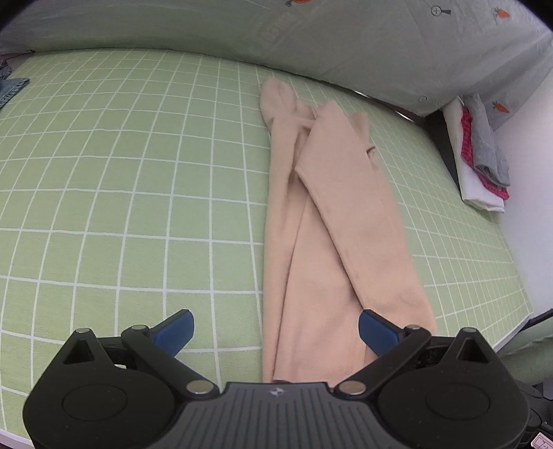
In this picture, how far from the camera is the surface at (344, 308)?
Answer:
around 23.3cm
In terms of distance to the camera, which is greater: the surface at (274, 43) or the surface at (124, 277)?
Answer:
the surface at (274, 43)
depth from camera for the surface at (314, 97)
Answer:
around 45.8cm
